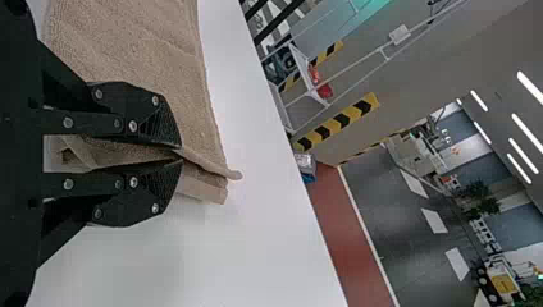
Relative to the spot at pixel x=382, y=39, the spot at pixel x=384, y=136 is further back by 0.51 m.
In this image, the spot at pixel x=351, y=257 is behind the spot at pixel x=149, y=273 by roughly 2.09 m.
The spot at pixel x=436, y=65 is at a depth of 1.91 m.
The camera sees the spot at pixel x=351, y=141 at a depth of 2.57 m.
